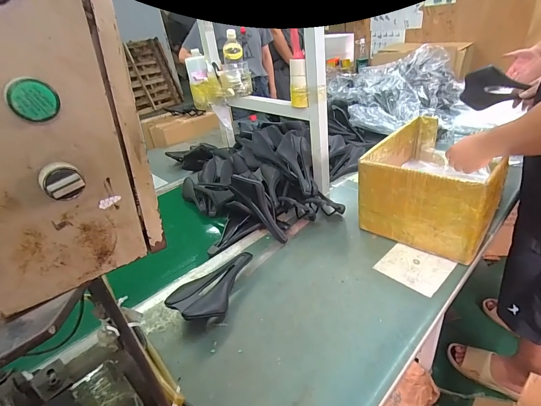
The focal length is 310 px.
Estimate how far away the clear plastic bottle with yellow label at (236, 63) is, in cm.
114.2
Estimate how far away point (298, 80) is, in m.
0.92
